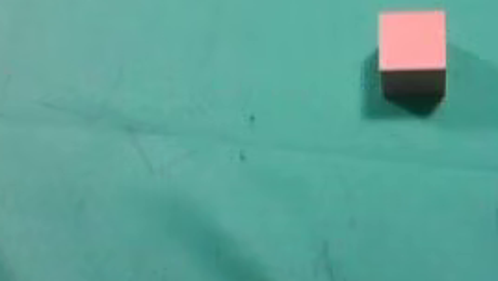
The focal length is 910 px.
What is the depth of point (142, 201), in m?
0.436
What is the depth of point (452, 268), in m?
0.411
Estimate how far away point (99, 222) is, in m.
0.433
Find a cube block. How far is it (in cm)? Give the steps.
Location: (415, 45)
Edge pixels: (412, 12), (412, 95)
Size in the image = 95 - 12 = 83 px
True size ≈ 4.0 cm
Distance = focal length * true size / size in the image = 910 * 4.0 / 83 = 43.9 cm
